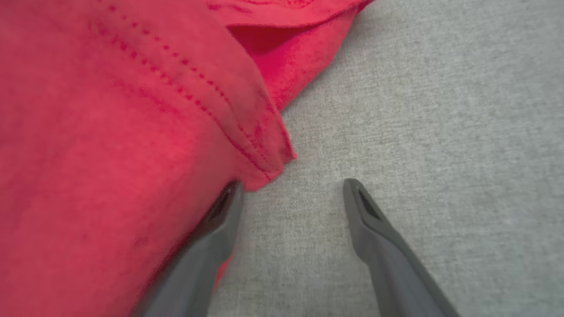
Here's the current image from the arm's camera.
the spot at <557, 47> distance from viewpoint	0.11 m
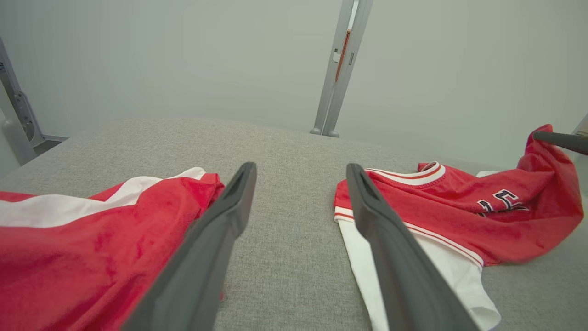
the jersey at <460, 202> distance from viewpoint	0.27 m
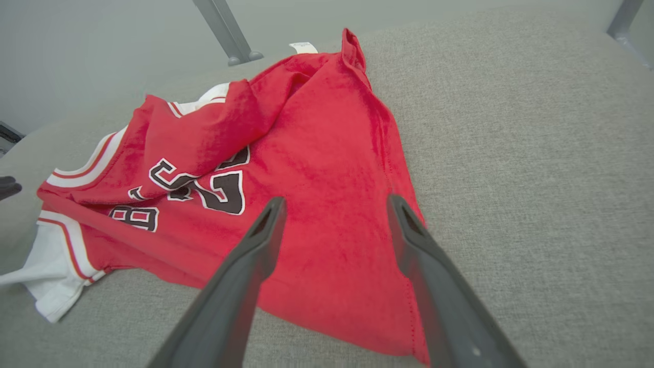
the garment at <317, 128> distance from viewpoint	0.23 m
